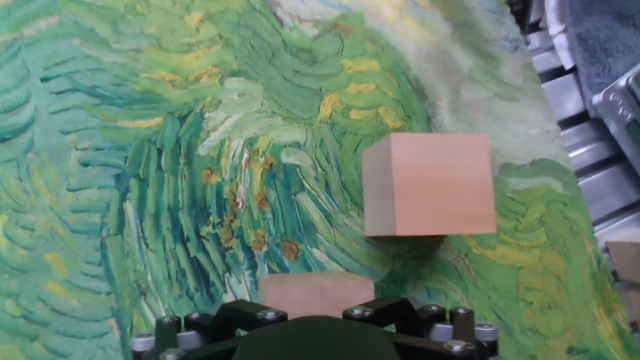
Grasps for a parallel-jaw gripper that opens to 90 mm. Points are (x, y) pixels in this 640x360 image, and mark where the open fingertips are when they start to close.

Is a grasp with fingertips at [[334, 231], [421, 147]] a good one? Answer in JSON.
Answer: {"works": false, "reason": "finger_hits_object"}

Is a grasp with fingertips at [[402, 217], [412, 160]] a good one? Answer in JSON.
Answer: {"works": false, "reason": "too_narrow"}

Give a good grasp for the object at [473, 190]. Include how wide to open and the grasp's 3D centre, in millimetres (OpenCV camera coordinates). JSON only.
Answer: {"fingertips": [[405, 257], [416, 123]], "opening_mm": 85, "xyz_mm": [56, 8, 282]}

